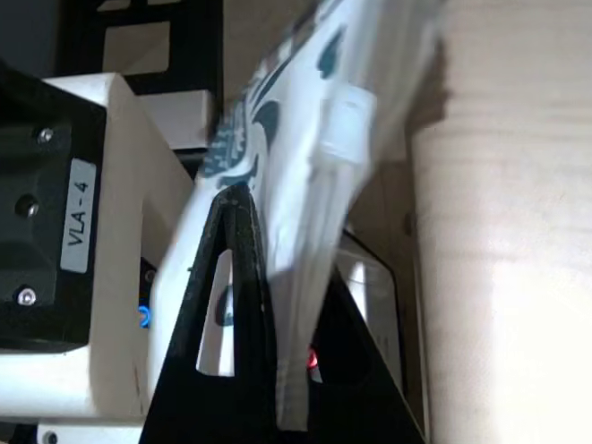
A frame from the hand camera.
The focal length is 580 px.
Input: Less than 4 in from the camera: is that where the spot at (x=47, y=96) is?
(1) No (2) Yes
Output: 1
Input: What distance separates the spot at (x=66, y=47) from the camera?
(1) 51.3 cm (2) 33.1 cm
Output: 1
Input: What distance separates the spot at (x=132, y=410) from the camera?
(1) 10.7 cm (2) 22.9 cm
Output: 2
